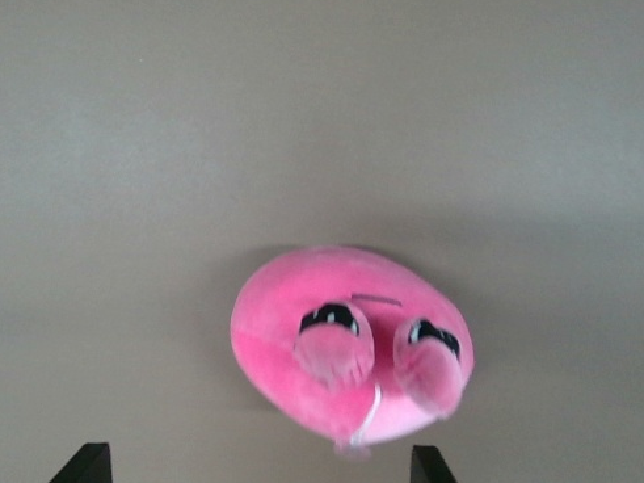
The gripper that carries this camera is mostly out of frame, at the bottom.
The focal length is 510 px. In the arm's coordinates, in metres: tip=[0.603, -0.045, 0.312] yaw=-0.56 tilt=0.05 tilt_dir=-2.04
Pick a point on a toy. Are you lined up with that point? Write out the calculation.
Toy: at (342, 336)
Spot straight below the gripper: (276, 330)
Offset right in the image ≈ 0.040 m
Offset up in the image ≈ 0.011 m
Image right, in the arm's axes = (cos(yaw), sin(yaw)) = (cos(-0.56), sin(-0.56)) = (0.847, -0.531)
Image up, in the arm's axes = (-sin(yaw), cos(yaw)) = (0.531, 0.847)
Move = offset right × image right + offset up × image up = 0.040 × (0.847, -0.531) + 0.011 × (0.531, 0.847) = (0.040, -0.012) m
Target = tip + move = (0.603, -0.045) + (0.040, -0.012) = (0.643, -0.057) m
Distance to move = √(0.040² + (-0.012)²) = 0.042 m
Lined up (within 0.02 m)? 0.042 ≥ 0.02, so no
